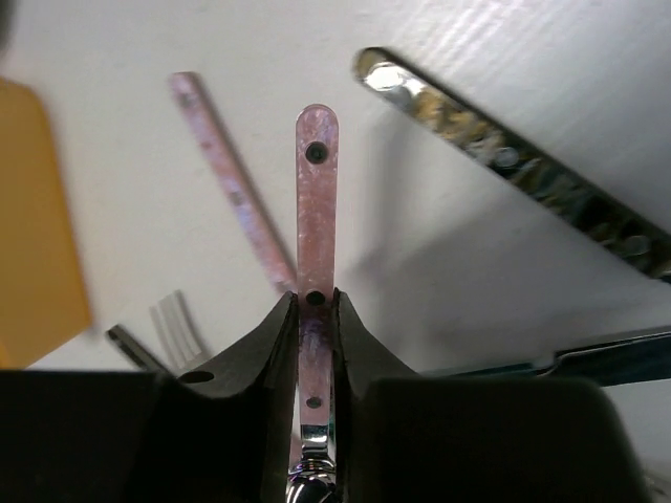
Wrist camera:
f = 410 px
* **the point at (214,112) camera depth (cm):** 17.7
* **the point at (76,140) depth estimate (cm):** 22.8
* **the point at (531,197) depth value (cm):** 13.0
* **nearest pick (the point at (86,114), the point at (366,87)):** point at (366,87)
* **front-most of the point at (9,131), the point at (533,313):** point at (533,313)
